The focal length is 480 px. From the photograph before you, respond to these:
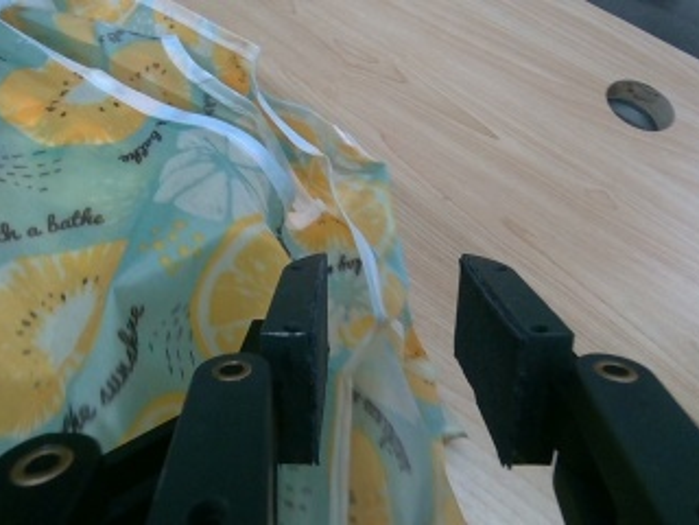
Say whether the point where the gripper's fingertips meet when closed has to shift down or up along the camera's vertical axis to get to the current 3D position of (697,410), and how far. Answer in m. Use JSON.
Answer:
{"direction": "down", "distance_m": 0.066}

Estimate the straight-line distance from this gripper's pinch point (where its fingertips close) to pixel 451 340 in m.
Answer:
0.13

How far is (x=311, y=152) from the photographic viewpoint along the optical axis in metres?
0.26

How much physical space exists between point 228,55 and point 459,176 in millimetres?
159

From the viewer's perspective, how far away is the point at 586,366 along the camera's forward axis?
2.68 inches

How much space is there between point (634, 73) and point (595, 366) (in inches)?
14.49

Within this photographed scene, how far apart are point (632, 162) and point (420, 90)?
0.15 meters

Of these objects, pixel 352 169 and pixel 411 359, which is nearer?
pixel 411 359

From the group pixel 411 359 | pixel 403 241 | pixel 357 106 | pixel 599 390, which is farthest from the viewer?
pixel 357 106

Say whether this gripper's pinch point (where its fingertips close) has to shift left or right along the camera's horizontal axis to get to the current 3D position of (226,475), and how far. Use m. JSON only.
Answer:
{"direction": "left", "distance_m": 0.023}

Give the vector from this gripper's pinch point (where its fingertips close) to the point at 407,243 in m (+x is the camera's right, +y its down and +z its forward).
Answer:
(0.022, -0.016, 0.145)

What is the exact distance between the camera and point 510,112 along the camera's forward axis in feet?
1.03

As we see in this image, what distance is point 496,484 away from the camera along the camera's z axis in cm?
20.5

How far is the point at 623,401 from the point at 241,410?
49 millimetres

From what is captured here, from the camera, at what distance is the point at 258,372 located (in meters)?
0.07

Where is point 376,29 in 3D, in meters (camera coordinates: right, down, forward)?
(0.020, -0.168, 0.340)

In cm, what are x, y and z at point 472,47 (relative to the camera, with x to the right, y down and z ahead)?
(9.0, -15.6, 34.3)

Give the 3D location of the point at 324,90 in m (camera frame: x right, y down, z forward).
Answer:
(-0.016, -0.110, 0.305)

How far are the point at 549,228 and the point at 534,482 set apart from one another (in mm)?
138

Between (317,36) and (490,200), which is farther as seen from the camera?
(317,36)

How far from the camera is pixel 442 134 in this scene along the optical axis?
299 mm

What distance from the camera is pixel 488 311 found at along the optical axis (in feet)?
0.28

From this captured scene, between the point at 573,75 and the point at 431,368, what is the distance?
25.1cm

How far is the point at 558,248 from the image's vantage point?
0.27 meters

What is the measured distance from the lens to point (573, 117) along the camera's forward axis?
320mm

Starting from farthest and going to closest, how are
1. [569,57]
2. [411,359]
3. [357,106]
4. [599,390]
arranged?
[569,57] > [357,106] > [411,359] > [599,390]

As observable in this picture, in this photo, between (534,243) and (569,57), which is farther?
(569,57)
